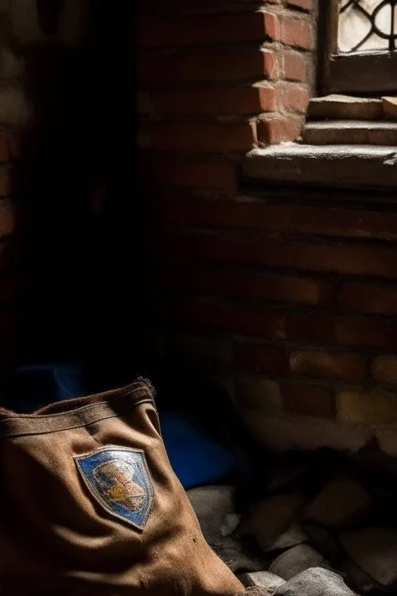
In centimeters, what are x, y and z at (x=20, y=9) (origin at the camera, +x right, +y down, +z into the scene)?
(-50, -81, 275)

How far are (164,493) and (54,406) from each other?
0.32 meters

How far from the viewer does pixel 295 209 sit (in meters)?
2.71

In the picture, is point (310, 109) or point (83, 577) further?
point (310, 109)

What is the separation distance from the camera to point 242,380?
2899mm

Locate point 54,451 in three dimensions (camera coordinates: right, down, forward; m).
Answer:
(-0.31, 0.33, 2.10)

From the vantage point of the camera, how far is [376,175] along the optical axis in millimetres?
2545

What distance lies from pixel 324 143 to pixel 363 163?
0.28m

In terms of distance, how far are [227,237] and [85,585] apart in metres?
1.15

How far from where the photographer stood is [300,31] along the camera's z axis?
2848 mm

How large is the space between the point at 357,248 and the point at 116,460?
92 centimetres

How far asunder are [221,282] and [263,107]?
1.71 feet

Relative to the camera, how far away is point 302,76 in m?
2.88

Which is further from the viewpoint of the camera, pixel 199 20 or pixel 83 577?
pixel 199 20

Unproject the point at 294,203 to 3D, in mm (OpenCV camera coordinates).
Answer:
(266, -262, 2713)

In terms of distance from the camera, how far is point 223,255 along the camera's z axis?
2.85m

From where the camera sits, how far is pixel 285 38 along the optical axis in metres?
2.79

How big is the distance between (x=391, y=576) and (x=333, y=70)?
1474mm

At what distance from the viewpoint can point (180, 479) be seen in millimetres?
2675

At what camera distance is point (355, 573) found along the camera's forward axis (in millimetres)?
2433

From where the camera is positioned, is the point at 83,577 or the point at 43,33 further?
the point at 43,33
